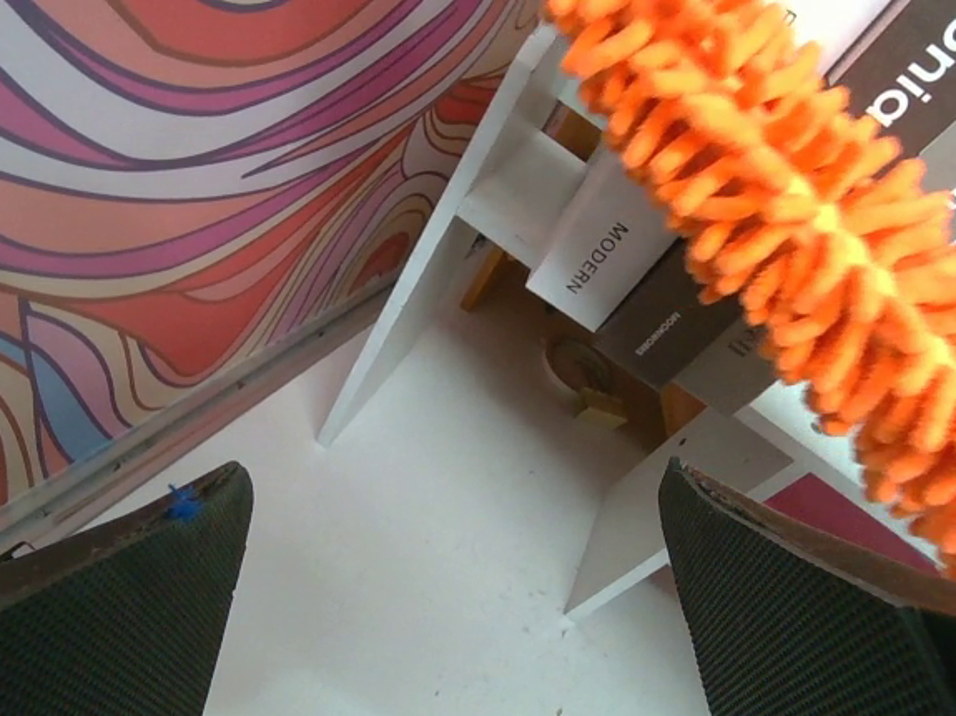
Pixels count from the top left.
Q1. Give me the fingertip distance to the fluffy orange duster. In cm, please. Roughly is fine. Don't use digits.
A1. thirteen centimetres

